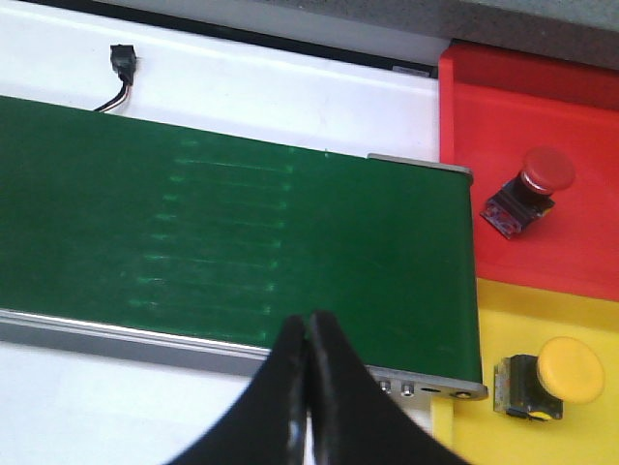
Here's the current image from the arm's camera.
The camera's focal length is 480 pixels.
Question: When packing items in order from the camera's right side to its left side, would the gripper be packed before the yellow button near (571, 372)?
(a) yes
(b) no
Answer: b

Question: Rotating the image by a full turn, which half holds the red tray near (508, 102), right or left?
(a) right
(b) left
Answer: a

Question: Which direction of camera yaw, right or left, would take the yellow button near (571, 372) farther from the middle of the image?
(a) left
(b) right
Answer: a

